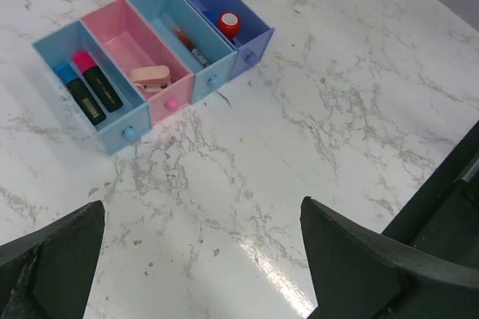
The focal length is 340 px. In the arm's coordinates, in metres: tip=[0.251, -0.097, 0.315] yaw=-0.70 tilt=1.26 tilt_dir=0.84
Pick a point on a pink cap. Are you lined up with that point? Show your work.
Pink cap: at (84, 61)
Spot straight below the gripper: (180, 269)
Error right in the picture ≈ -0.151 m
Error up in the picture ≈ 0.293 m
Picture right, in the arm's axes = (cos(yaw), sin(yaw)) = (cos(-0.70), sin(-0.70)) = (0.765, -0.644)
Picture up, in the arm's axes = (-sin(yaw), cos(yaw)) = (0.644, 0.765)
Move = error right · picture right + error up · picture up = -0.151 · (0.765, -0.644) + 0.293 · (0.644, 0.765) = (0.073, 0.321) m
Goal = tip + move = (0.251, -0.097) + (0.073, 0.321) = (0.324, 0.224) m
Length of the move = √(0.073² + 0.321²) = 0.329 m
Lined up (within 0.02 m)? 0.329 ≥ 0.02, so no
